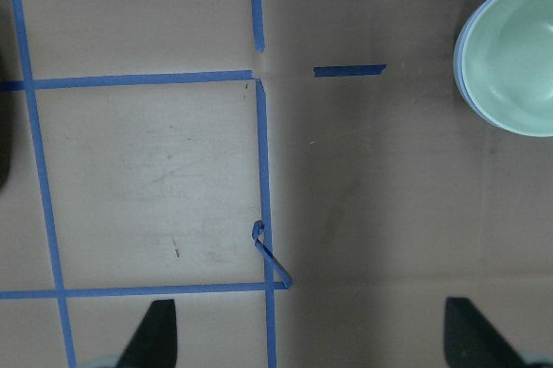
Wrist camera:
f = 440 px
In the eye-in-hand camera, the up/down gap between the gripper's aim and the bowl at (517,46) is thirteen centimetres up.
Along where the gripper points, the separation between its tips and the bowl at (517,46) is twenty-nine centimetres.
The bowl at (517,46) is positioned to the gripper's right.
